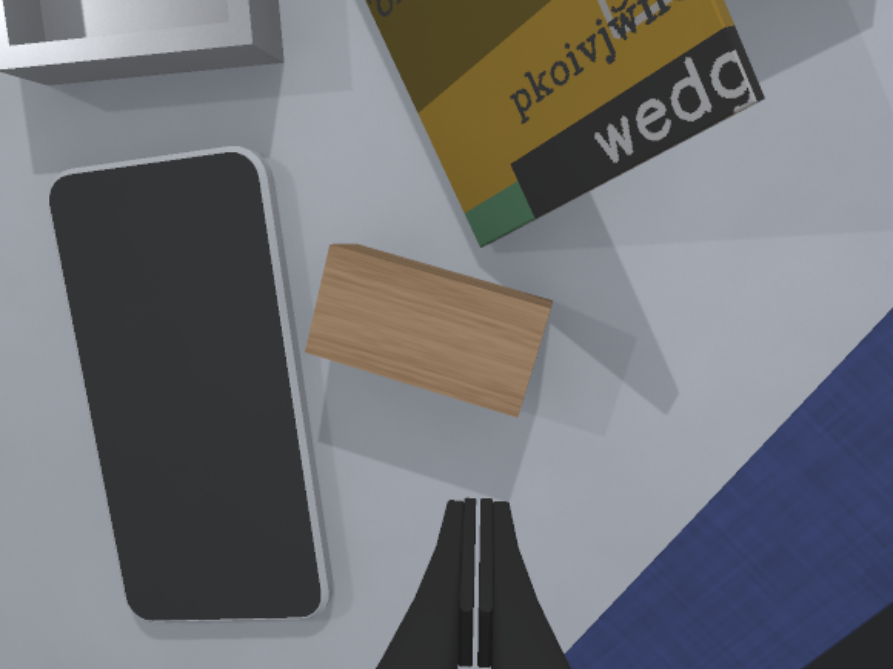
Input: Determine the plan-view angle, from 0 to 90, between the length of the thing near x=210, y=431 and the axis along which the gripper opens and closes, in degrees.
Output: Roughly 83 degrees.
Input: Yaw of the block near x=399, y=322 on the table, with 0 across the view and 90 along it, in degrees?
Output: Roughly 15 degrees.
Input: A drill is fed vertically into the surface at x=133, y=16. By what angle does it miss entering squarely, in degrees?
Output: Roughly 0 degrees.
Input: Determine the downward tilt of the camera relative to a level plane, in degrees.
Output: Roughly 77 degrees.
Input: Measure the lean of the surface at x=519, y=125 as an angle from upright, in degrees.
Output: Roughly 53 degrees.
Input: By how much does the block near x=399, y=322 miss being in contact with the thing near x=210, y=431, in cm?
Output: Roughly 1.1 centimetres.
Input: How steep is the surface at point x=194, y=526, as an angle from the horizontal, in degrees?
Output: Roughly 0 degrees.
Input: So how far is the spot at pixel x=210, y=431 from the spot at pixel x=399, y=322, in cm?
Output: Roughly 8.1 centimetres.
